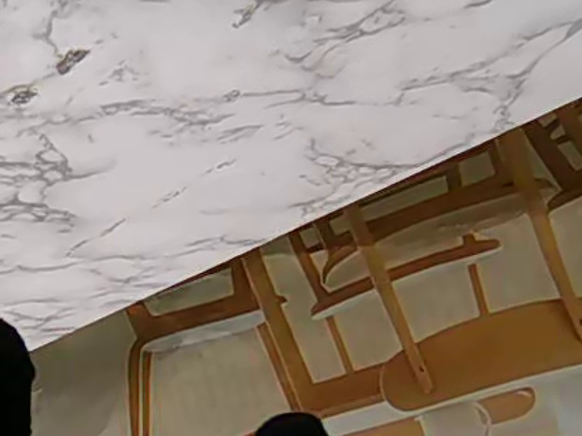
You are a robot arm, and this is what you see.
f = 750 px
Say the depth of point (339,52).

I'd estimate 337 mm.

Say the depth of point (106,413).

I'd estimate 712 mm.

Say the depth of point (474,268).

I'd estimate 673 mm.

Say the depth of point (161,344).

I'd estimate 720 mm.

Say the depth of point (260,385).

I'd estimate 682 mm.

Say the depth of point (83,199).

I'd estimate 377 mm.

